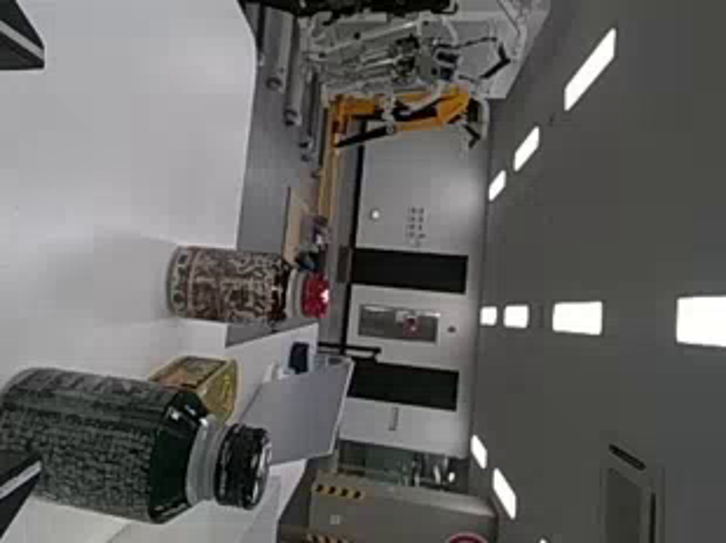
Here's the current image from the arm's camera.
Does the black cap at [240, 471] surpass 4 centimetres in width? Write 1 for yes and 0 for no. 0
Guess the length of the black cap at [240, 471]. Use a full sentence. Taking its longest dimension, the black cap at [240, 471] measures about 4 centimetres.
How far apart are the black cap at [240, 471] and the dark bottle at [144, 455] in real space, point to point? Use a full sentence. Measured in 3D, the distance from the black cap at [240, 471] to the dark bottle at [144, 455] is 4 centimetres.
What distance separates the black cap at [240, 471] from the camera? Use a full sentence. In camera coordinates, the black cap at [240, 471] has a depth of 24 centimetres.
